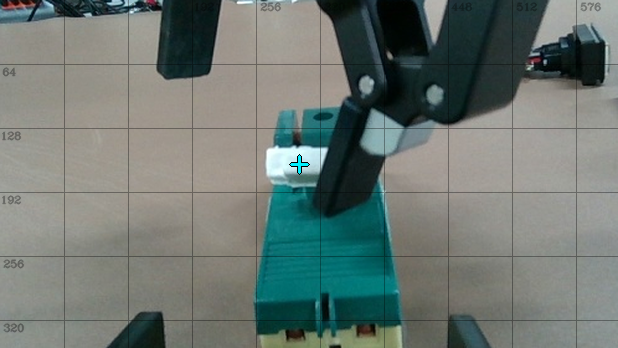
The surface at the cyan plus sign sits 0.06 m from the gripper's fingertips.
